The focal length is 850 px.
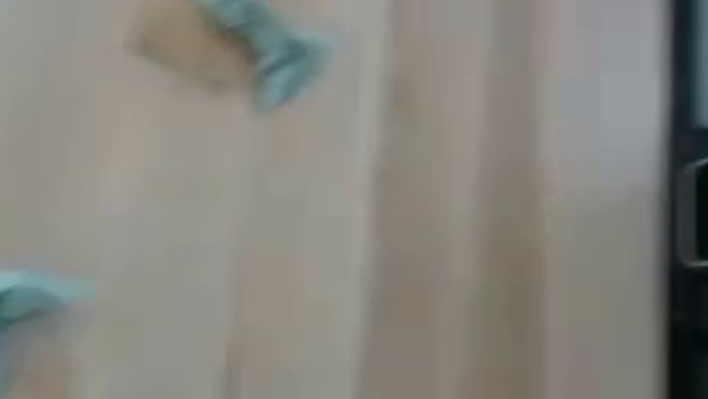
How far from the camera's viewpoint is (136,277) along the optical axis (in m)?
0.237

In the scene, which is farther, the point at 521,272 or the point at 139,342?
the point at 521,272

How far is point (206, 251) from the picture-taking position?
0.825 feet

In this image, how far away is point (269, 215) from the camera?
0.267 m

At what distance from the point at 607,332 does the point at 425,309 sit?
8.7 centimetres

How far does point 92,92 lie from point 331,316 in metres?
0.102

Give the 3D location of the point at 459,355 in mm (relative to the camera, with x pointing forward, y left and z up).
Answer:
(298, -35, -54)

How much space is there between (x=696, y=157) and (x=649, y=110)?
2.7cm

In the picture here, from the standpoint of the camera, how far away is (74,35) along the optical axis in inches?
9.55

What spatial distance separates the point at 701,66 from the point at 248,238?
0.804 ft

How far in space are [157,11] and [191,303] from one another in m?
0.090

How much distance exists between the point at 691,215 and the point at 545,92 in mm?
74

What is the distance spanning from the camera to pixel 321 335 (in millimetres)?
268

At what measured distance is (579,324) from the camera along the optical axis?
13.11 inches

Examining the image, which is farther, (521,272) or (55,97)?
(521,272)

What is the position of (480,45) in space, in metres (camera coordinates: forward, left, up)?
(0.334, -0.044, 0.055)

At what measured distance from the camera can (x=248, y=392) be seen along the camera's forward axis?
24.9 centimetres

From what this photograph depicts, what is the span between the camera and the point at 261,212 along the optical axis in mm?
265

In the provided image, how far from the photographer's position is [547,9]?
35.9cm

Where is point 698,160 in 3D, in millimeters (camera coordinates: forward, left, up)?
(373, -135, 14)

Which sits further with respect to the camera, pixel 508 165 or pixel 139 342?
pixel 508 165
